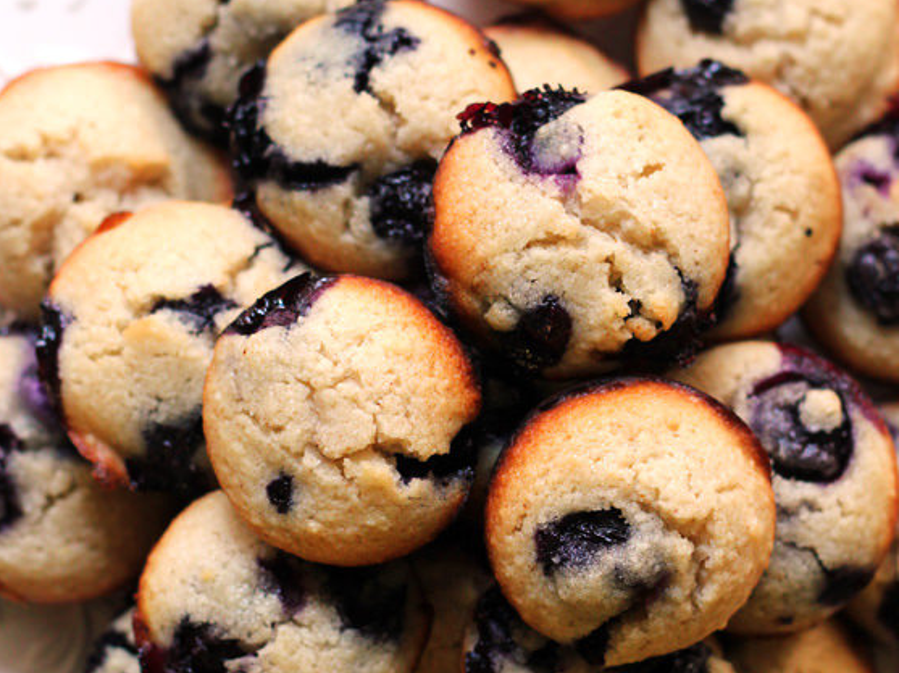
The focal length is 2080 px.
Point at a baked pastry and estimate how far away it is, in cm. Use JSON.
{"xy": [580, 231], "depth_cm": 30.6}
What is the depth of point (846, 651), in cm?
35.4
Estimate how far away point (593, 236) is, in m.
0.31
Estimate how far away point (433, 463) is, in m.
0.31
